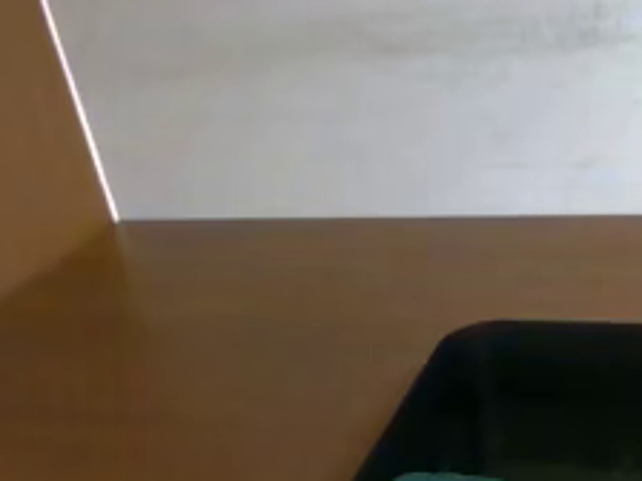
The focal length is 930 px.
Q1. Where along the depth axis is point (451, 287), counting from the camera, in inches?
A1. The depth is 22.1 inches.

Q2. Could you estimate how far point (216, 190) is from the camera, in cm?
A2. Estimated at 73.2 centimeters.

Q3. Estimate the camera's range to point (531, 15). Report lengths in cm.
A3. It's roughly 57.5 centimeters from the lens.

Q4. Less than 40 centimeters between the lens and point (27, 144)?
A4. no

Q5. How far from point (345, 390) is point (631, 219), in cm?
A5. I get 24.0 centimeters.

